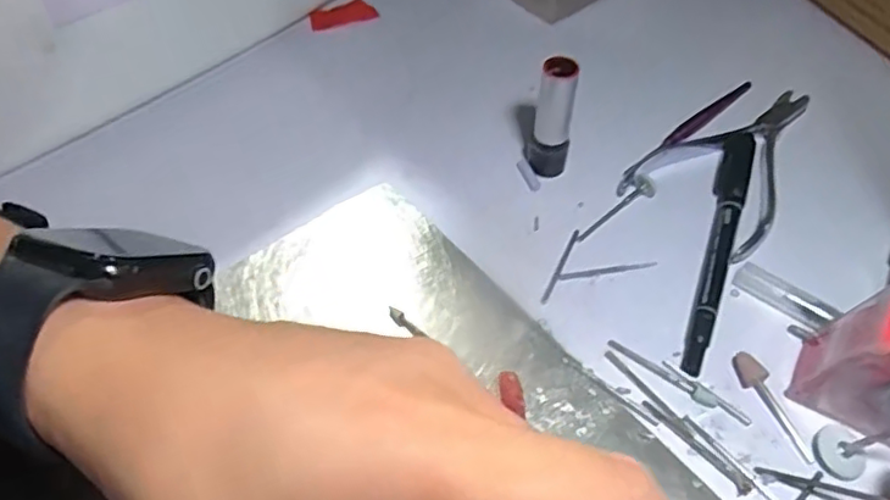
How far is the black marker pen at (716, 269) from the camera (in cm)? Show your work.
Opposite edges: (741, 132), (693, 376)
Real span parallel to the image plane: about 11.1 cm
Span in the image = sqrt((741 - 693)^2 + (376 - 132)^2) = 249 px
Focal length: about 710 px
Distance from the camera = focal length * real span / span in the image = 710 * 11.1 / 249 = 31.7 cm
